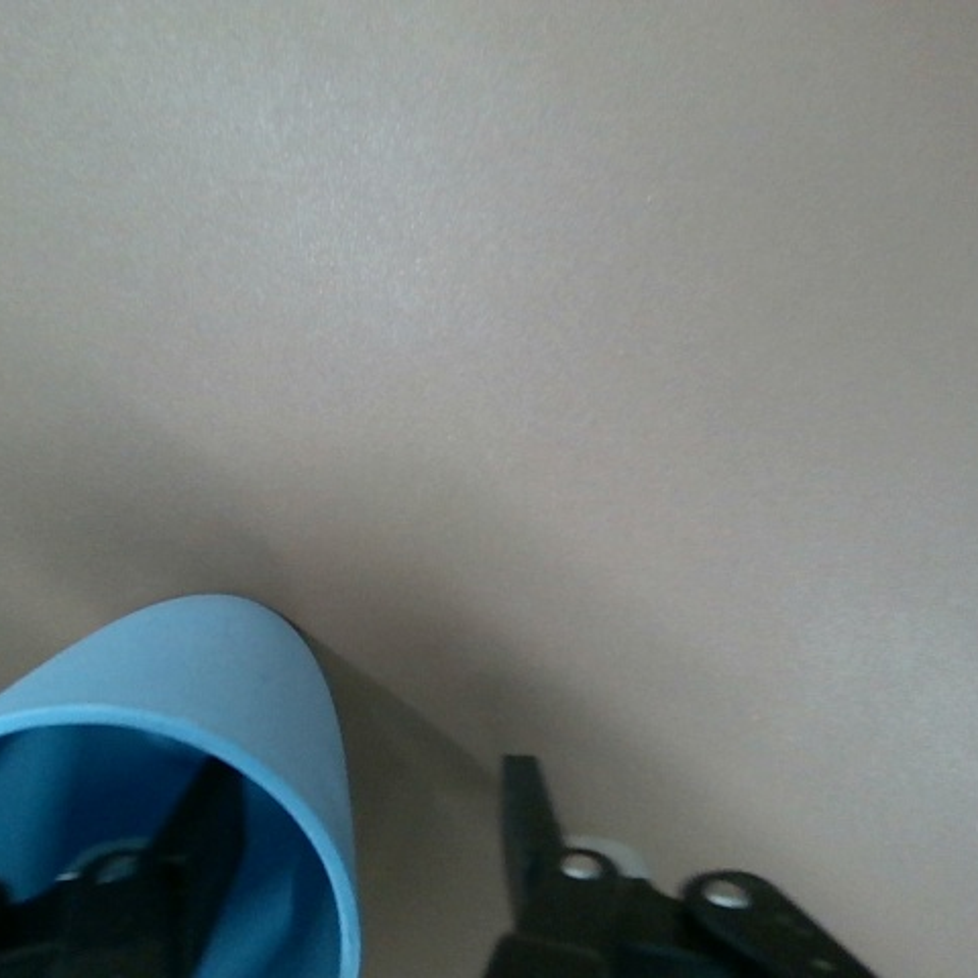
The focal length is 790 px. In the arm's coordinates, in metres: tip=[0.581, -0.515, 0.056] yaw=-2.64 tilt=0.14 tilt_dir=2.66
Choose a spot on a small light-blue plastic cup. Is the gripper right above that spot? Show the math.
Small light-blue plastic cup: at (127, 795)
Spot straight below the gripper: (367, 688)
Gap right in the image ~ -0.057 m
Gap up in the image ~ -0.013 m
Image right, in the arm's axes = (cos(yaw), sin(yaw)) = (cos(-2.64), sin(-2.64)) = (-0.877, -0.481)
Image up, in the arm's axes = (-sin(yaw), cos(yaw)) = (0.481, -0.877)
Move = gap right * image right + gap up * image up = -0.057 * (-0.877, -0.481) + (-0.013) * (0.481, -0.877) = (0.044, 0.039) m
Goal = tip + move = (0.581, -0.515) + (0.044, 0.039) = (0.625, -0.476) m
Distance to move = sqrt(0.044**2 + 0.039**2) = 0.059 m
Lined up (within 0.02 m)? 0.059 >= 0.02, so no
